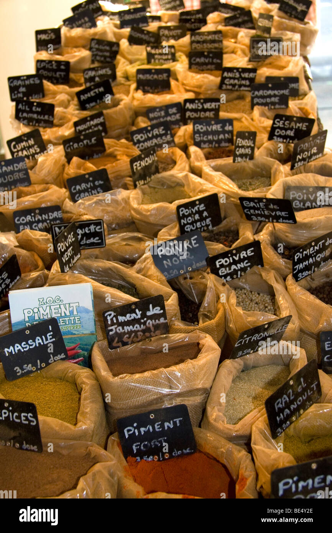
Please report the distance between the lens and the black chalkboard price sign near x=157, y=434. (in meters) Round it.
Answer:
The depth is 1.07 m.
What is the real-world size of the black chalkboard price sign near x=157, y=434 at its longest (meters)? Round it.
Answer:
0.10 m end to end.
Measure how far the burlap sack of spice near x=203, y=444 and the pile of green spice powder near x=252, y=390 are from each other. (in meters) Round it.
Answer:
Around 0.13 m.
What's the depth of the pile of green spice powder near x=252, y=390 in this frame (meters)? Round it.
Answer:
That's 1.16 m.
